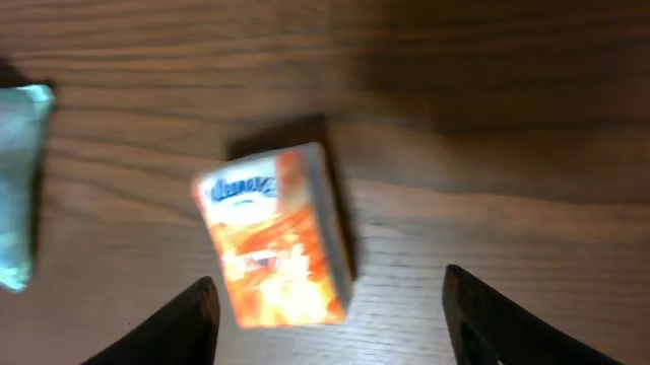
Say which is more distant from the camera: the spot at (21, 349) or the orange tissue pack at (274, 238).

spot at (21, 349)

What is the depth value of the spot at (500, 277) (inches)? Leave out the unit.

5.5

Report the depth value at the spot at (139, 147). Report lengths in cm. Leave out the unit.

16.9

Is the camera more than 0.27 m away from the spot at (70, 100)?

no

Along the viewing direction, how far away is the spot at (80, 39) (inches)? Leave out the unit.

6.5

